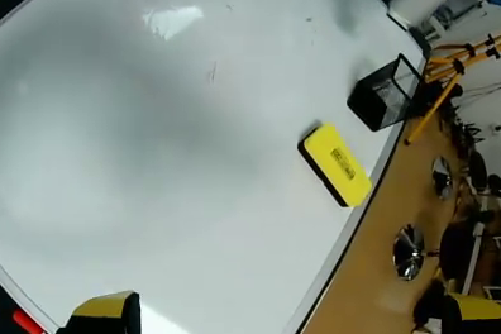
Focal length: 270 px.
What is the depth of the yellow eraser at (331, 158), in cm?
35.2
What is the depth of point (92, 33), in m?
0.217
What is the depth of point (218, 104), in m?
0.292
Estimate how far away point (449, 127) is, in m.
2.272
